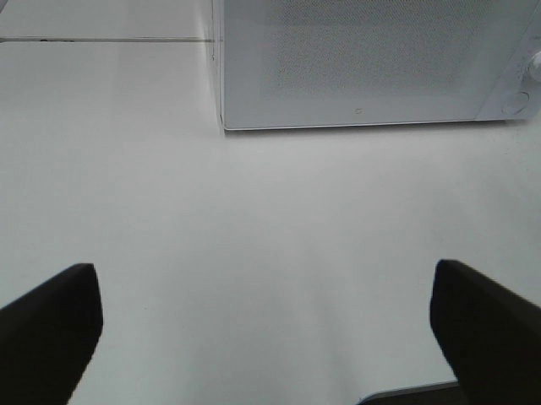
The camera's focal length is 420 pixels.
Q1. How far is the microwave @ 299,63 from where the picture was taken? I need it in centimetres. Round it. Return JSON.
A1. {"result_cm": 46}

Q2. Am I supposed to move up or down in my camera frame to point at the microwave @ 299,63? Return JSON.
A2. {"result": "up"}

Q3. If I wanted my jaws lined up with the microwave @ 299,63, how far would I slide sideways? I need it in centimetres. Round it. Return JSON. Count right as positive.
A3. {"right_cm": 4}

